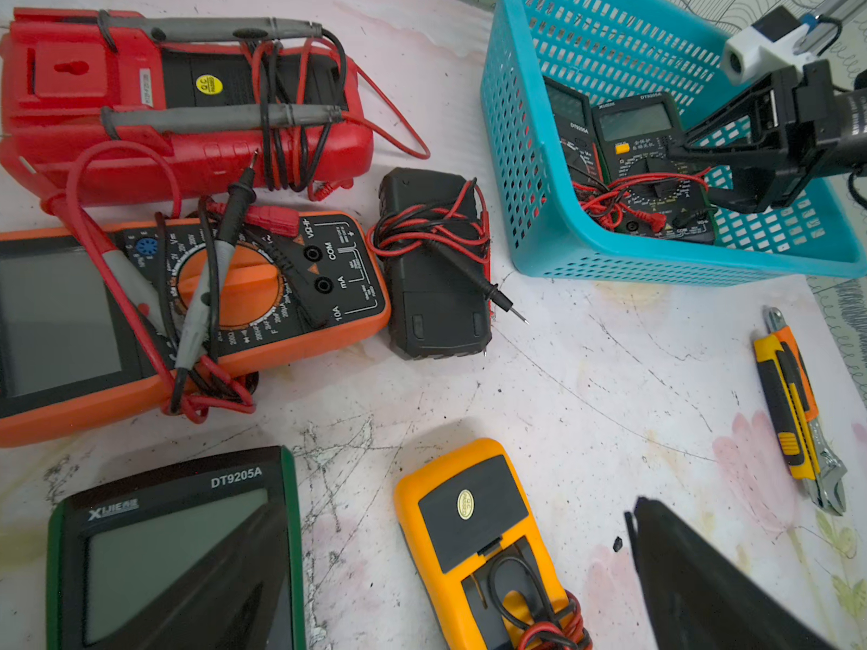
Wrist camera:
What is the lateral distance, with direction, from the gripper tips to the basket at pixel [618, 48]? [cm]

right by 15.8

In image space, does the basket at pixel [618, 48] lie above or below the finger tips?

above

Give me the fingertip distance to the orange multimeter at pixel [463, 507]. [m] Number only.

0.108

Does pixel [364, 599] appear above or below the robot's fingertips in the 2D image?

below

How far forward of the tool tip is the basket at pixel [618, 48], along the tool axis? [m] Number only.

0.379

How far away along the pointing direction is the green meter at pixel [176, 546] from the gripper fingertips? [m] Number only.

0.033

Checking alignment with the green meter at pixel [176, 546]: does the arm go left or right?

left

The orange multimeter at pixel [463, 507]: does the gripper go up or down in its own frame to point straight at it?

down

